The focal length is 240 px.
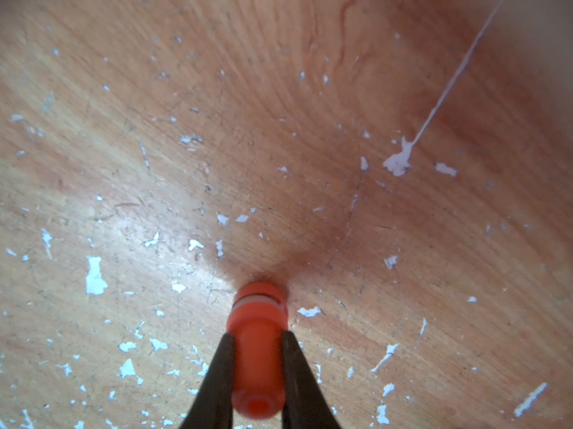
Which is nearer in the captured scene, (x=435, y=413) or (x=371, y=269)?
(x=371, y=269)

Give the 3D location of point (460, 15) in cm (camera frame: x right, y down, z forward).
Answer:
(5.9, -6.4, 8.9)

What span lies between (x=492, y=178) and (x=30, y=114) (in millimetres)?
184

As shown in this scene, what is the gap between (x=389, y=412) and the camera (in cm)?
15.6

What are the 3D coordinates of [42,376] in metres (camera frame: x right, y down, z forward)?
(-0.129, 0.080, 0.115)

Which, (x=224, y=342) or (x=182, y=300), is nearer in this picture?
(x=224, y=342)

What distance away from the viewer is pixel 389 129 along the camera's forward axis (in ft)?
0.323

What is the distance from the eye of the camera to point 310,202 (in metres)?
0.103

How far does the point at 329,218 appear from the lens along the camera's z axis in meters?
0.107

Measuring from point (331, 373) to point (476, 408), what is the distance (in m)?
0.097

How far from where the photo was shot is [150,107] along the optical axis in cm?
8.2

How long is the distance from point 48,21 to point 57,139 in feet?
0.119

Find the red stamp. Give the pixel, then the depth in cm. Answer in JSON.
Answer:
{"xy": [257, 371], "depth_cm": 7.8}

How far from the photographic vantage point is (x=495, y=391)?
0.161m

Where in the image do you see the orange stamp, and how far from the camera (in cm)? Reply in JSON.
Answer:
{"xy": [259, 309], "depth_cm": 9.7}

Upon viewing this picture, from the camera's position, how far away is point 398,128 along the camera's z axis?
99 millimetres

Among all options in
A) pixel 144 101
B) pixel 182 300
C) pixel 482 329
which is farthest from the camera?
pixel 482 329

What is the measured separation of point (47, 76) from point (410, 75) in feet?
0.426

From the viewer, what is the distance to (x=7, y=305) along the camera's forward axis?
9.9cm
